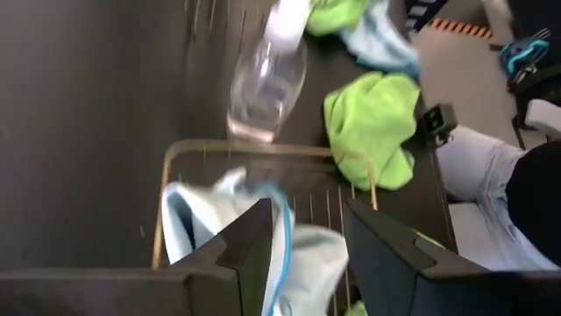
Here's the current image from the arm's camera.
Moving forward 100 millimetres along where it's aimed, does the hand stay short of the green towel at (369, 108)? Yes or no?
yes
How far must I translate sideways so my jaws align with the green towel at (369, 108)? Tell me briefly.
112 millimetres right.
